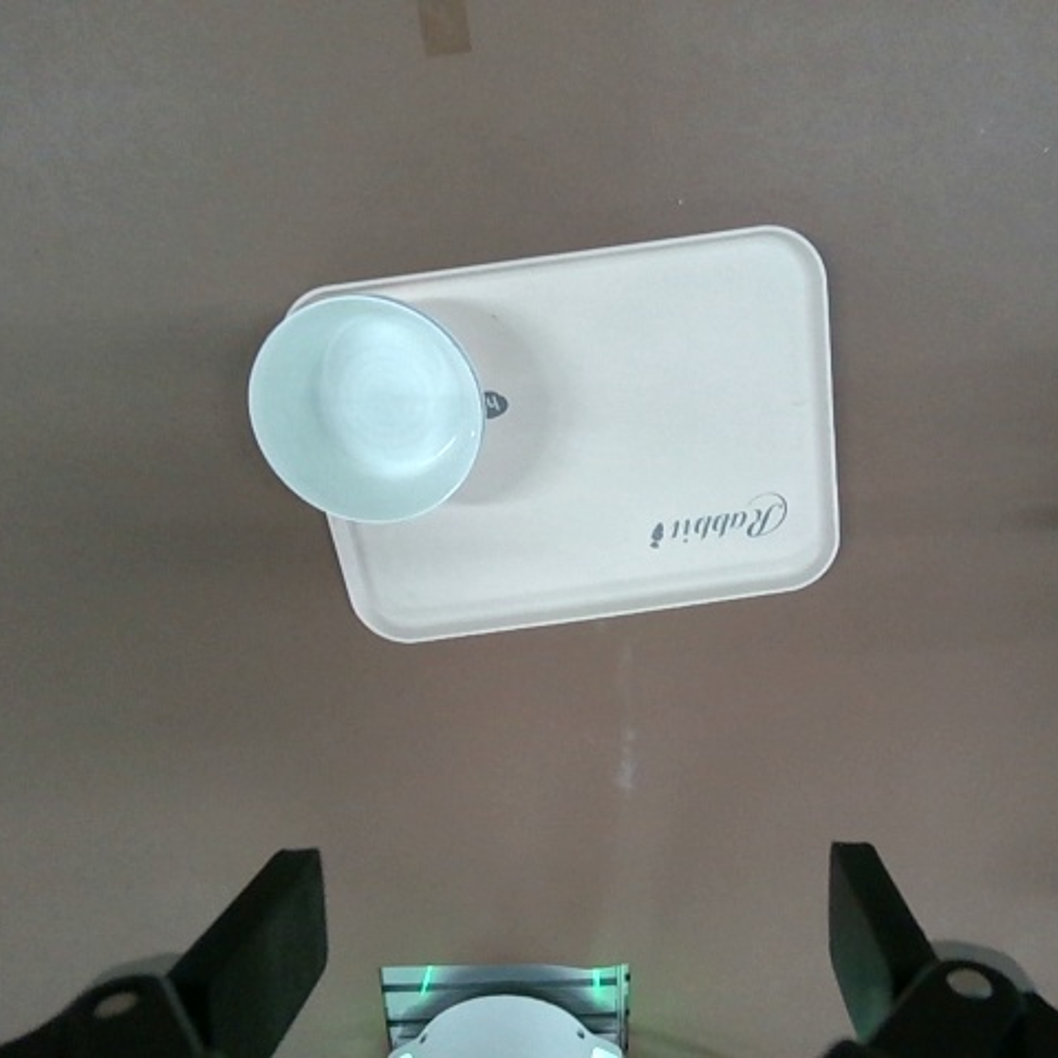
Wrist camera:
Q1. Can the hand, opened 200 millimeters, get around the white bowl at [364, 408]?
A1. yes

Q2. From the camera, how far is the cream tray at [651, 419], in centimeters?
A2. 50.6 centimeters

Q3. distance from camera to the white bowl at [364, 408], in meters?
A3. 0.479 meters

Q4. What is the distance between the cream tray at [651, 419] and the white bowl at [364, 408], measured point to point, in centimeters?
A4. 16.4 centimeters

